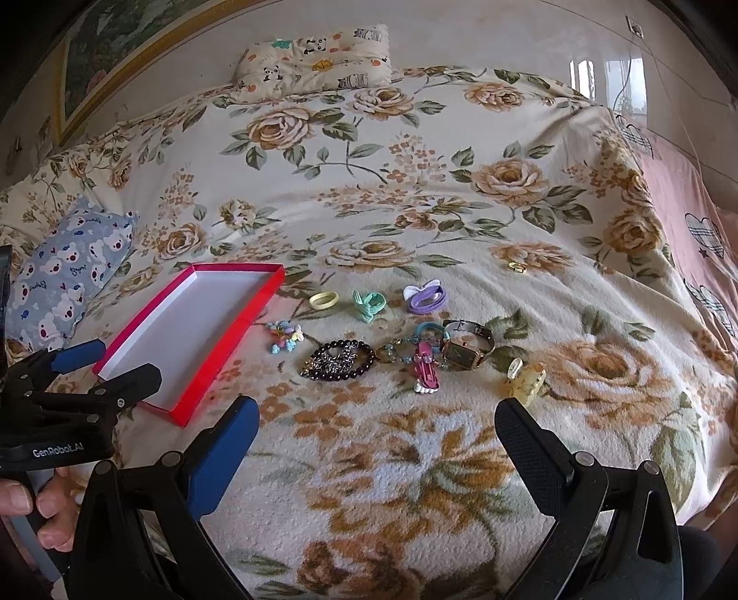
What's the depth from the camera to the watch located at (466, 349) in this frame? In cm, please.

24.3

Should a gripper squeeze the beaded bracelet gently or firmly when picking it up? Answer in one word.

Gently

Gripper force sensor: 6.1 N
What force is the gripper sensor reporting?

6.1 N

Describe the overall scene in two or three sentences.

A bed or couch covered with a cream blanket in a brown floral pattern has small accessories spread across it, including bracelets, a watch and hair ties. A shallow box with red edges lies to the left, and patterned pillows rest at the back and on the left side. Black gripper jaws with blue pads show in the foreground.

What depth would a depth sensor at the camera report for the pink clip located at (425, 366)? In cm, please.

24.8

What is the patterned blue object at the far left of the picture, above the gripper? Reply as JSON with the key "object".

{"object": "pillow"}

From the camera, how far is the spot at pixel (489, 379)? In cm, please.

23.3

